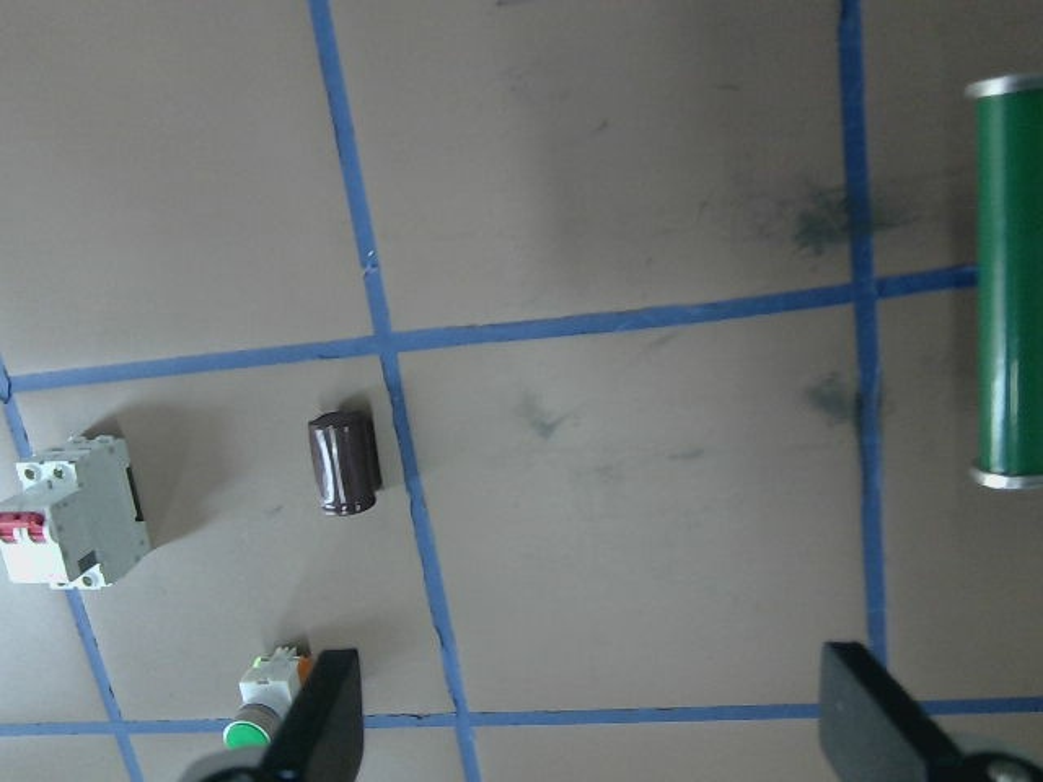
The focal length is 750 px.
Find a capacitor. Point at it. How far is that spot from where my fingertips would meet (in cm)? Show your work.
Where the fingertips would meet: at (584, 664), depth ≈ 16.0 cm
Capacitor: at (343, 435), depth ≈ 39.3 cm
Ahead = object depth − fingertip depth = 39.3 − 16.0 = 23.3 cm
Right of the fingertips ≈ -10.9 cm
Down from the fingertips ≈ -3.4 cm
Straight-line distance = √(ahead² + right² + down²) = √(23.3² + (-10.9)² + (-3.4)²) = 25.9 cm
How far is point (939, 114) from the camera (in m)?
0.333
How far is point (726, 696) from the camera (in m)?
0.432
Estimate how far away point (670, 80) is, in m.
0.348
